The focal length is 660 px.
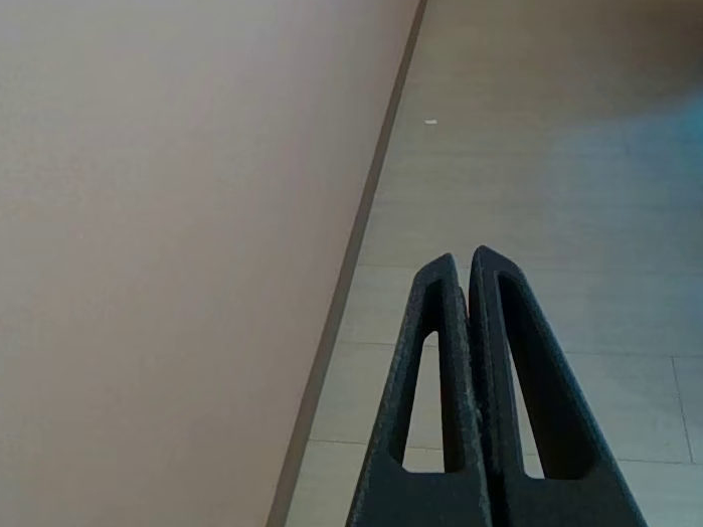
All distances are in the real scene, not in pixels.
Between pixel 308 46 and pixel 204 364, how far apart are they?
52.8 centimetres

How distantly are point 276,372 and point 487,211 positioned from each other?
0.638m

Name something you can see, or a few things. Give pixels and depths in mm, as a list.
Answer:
- wall [14, 233]: 425 mm

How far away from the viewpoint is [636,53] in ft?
5.733

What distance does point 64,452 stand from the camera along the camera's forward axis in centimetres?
47.0

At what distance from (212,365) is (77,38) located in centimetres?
34.4

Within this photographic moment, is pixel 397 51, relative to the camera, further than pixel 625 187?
Yes

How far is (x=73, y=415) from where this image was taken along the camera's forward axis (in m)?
0.480

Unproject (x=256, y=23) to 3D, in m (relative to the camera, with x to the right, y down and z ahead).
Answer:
(-0.109, -0.280, 0.801)

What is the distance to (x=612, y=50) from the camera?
1.783 metres

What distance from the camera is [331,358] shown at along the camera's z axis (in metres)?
1.108

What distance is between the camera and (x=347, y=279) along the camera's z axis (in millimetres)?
1219

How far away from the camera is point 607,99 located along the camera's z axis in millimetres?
1601

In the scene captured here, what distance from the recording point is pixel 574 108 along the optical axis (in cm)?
159.0

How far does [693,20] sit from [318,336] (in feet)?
5.032

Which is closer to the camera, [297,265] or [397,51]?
[297,265]

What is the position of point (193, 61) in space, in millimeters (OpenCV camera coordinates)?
(-148, -190, 653)

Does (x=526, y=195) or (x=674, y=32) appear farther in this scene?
(x=674, y=32)
